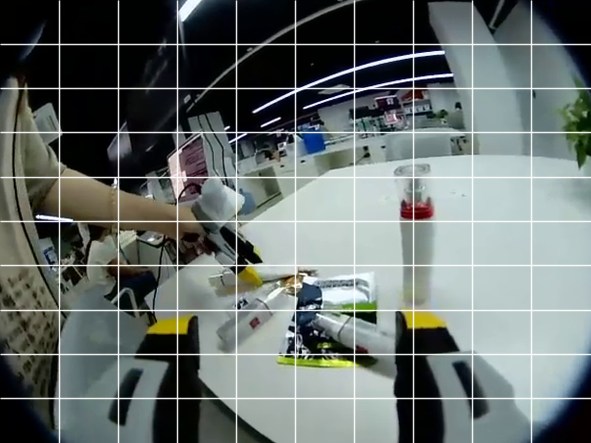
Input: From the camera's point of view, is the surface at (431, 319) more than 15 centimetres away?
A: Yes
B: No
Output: B: No
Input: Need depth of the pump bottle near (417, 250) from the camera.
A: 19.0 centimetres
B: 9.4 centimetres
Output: A: 19.0 centimetres
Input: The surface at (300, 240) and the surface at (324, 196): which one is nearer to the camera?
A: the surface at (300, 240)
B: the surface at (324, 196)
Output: A: the surface at (300, 240)
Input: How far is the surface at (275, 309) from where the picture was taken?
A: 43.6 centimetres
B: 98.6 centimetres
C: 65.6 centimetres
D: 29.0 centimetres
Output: D: 29.0 centimetres
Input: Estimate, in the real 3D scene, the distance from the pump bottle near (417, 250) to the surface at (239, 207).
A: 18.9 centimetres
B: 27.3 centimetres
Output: B: 27.3 centimetres
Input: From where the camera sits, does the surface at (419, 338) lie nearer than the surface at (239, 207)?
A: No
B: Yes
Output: B: Yes
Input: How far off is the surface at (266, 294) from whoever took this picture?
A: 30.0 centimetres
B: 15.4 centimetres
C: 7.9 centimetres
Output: A: 30.0 centimetres
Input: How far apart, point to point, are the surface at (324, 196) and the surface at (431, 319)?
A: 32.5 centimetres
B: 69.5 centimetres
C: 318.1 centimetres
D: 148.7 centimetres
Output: B: 69.5 centimetres
